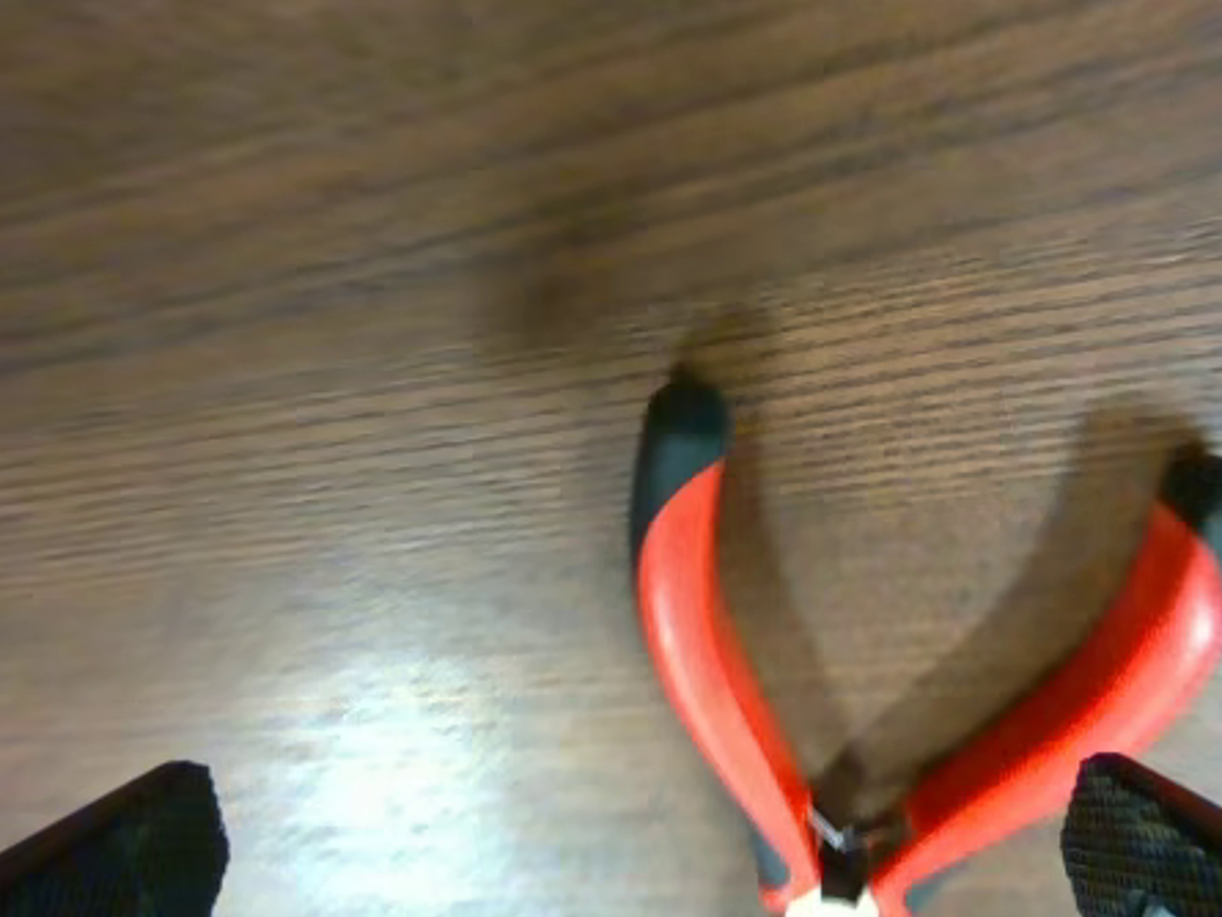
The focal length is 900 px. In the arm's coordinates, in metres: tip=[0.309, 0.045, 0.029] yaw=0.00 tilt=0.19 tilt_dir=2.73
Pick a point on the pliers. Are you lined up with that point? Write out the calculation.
Pliers: at (1108, 698)
Where the gripper would land: (680, 666)
Gap right in the picture ≈ 0.055 m
Gap up in the picture ≈ 0.000 m
Picture right, in the arm's axes = (cos(yaw), sin(yaw)) = (cos(0.00), sin(0.00)) = (1.000, 0.000)
Picture up, in the arm's axes = (-sin(yaw), cos(yaw)) = (0.000, 1.000)
Move = gap right × picture right + gap up × picture up = 0.055 × (1.000, 0.000) + 0.000 × (0.000, 1.000) = (0.055, 0.000) m
Goal = tip + move = (0.309, 0.045) + (0.055, 0.000) = (0.364, 0.045) m
Distance to move = √(0.055² + 0.000²) = 0.055 m
Lined up (within 0.02 m)? 0.055 ≥ 0.02, so no
